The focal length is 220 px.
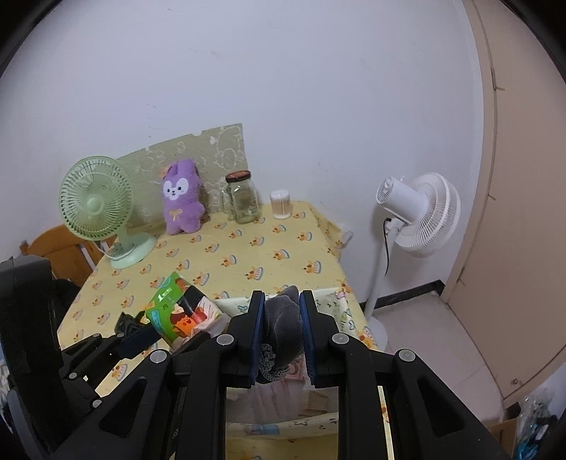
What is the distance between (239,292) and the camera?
1.295 feet

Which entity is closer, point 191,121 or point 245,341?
point 245,341

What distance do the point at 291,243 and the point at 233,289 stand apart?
178mm

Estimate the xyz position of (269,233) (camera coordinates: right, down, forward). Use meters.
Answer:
(-0.031, -0.023, 0.560)

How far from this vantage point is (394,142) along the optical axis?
64.3 cm

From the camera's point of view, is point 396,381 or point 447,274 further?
point 447,274

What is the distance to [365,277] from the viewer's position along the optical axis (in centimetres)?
97.1

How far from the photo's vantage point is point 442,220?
0.48m

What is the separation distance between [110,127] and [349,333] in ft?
2.81

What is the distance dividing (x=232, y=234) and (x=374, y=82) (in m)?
0.67

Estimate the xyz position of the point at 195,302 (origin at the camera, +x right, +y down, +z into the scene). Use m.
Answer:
(-0.071, 0.050, 0.166)

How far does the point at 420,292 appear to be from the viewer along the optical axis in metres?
1.13

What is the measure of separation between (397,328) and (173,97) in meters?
1.43

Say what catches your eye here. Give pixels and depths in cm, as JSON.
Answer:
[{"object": "balled-up gray sock", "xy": [283, 318], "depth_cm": 10.1}]

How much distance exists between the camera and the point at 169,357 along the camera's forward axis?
6.3 centimetres

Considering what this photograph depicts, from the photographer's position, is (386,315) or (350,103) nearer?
(350,103)

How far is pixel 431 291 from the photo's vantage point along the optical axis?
1151 millimetres

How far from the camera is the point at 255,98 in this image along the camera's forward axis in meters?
0.54
